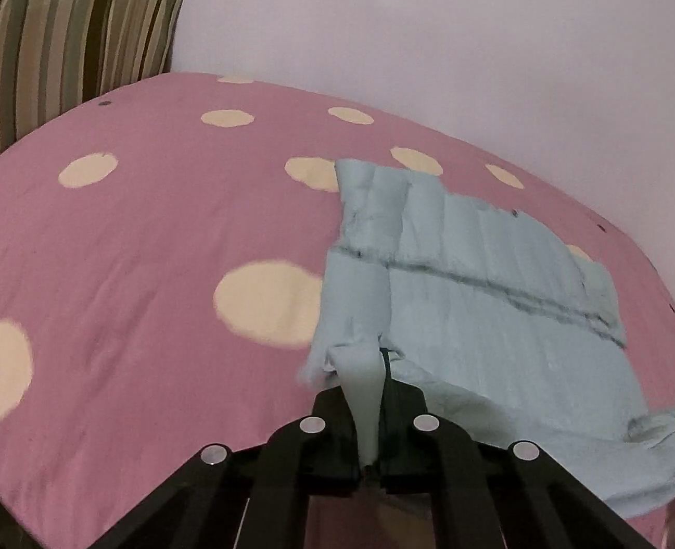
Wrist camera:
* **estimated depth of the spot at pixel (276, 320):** 10.2 inches
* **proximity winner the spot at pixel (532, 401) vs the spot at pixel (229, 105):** The spot at pixel (532, 401)
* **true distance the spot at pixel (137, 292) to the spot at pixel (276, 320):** 5.0 inches
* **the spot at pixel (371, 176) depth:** 15.7 inches
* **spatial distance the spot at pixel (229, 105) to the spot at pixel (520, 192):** 26.6 inches
